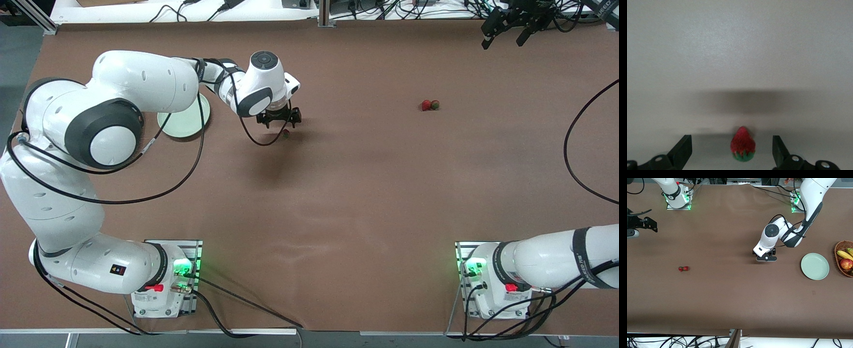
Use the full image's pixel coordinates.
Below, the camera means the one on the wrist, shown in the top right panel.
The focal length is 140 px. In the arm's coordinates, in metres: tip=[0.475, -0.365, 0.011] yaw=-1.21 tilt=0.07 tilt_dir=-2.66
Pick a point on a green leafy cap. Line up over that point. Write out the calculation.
Green leafy cap: at (744, 157)
Where the gripper would land: (732, 136)
Offset right in the picture ~ 0.013 m
Offset up in the picture ~ -0.019 m
Picture right, in the arm's axes = (cos(yaw), sin(yaw)) = (cos(-1.21), sin(-1.21)) = (0.353, -0.936)
Picture up, in the arm's axes = (-sin(yaw), cos(yaw)) = (0.936, 0.353)
Move = offset right * picture right + offset up * picture up = 0.013 * (0.353, -0.936) + (-0.019) * (0.936, 0.353) = (-0.013, -0.019) m
Goal = tip + move = (0.475, -0.365) + (-0.013, -0.019) = (0.462, -0.384) m
Distance to move = sqrt((-0.013)**2 + (-0.019)**2) = 0.023 m
Lined up to begin with (within 0.02 m)? 0.023 >= 0.02, so no
